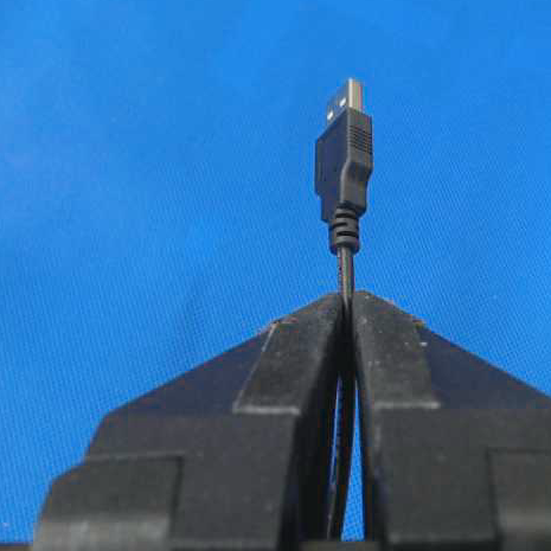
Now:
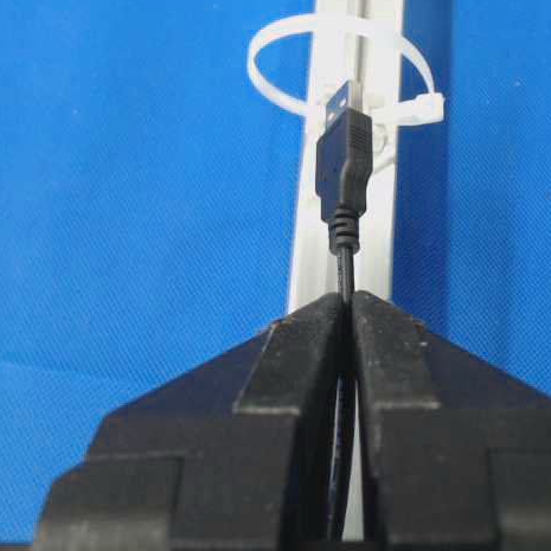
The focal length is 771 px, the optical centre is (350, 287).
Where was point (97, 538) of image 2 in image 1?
on the gripper
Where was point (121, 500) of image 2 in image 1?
on the gripper
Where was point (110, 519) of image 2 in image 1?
on the gripper
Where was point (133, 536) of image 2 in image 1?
on the gripper
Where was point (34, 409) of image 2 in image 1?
out of view
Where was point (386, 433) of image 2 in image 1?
on the gripper
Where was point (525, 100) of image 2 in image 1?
out of view
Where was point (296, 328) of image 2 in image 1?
on the gripper
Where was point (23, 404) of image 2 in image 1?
out of view
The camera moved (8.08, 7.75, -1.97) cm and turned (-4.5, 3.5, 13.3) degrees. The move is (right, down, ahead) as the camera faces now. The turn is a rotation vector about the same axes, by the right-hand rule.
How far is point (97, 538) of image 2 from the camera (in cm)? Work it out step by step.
Match in image 1: it moves with the camera, so can't triangulate
Estimated depth ≈ 7.9 cm
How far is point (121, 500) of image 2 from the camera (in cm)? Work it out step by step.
Match in image 1: it moves with the camera, so can't triangulate
Estimated depth ≈ 7.9 cm
